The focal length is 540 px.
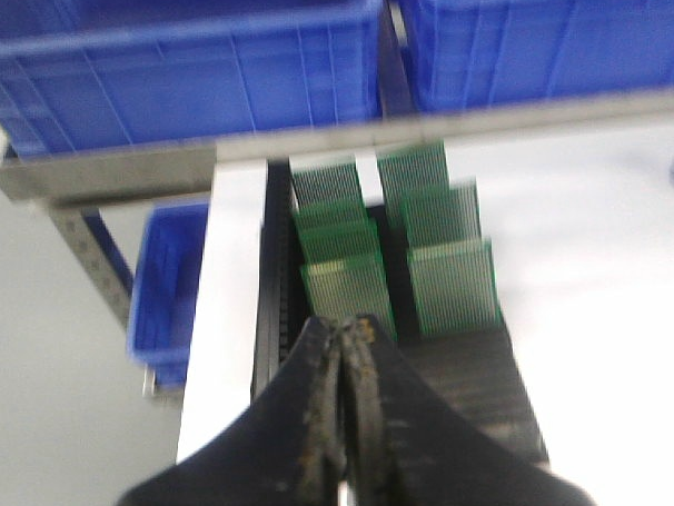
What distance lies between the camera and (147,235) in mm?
1033

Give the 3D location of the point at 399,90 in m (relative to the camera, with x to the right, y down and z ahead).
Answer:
(0.074, -0.191, 0.636)

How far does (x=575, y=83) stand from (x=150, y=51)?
0.446m

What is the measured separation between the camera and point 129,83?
21.38 inches

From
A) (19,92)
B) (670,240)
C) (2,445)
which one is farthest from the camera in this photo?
(2,445)

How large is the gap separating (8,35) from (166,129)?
210 mm

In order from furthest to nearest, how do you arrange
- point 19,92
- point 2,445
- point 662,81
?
point 2,445, point 662,81, point 19,92

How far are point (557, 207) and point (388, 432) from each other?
20.32 inches

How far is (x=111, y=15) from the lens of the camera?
78.9 cm

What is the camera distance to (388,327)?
0.418 m

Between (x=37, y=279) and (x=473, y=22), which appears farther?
(x=37, y=279)

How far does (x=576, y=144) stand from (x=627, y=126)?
0.227ft

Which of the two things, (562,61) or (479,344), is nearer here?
(479,344)

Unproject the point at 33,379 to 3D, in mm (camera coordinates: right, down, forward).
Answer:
(-728, 303, 1339)

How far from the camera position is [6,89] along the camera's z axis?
534 millimetres

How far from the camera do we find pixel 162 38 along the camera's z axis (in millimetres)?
499

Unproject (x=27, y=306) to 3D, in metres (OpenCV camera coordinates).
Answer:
(-0.837, 0.143, 1.498)

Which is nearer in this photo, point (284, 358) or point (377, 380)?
point (377, 380)

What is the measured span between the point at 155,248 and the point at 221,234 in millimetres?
551

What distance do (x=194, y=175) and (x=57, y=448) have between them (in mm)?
884

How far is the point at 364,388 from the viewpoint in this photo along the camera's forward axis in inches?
3.76

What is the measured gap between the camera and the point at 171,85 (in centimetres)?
54.9

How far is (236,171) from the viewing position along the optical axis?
0.625m
